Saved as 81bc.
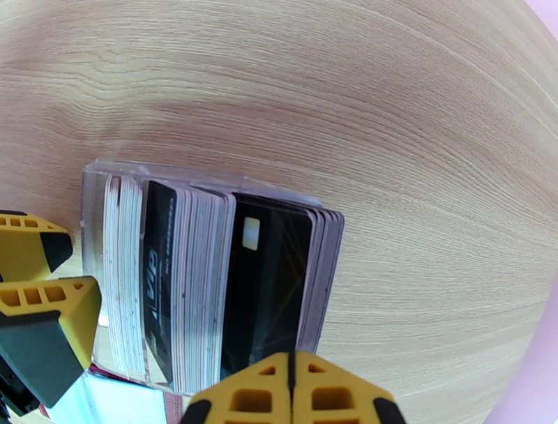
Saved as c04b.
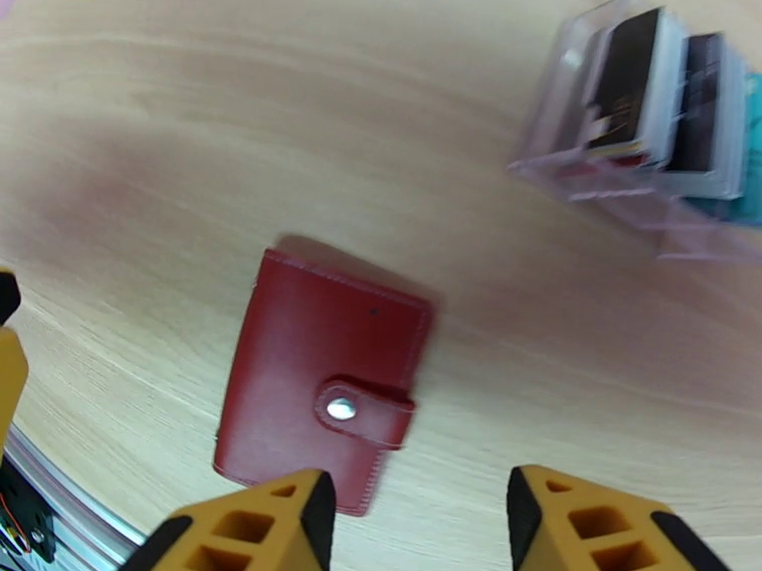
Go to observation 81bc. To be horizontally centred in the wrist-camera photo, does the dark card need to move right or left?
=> right
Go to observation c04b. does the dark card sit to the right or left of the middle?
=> right
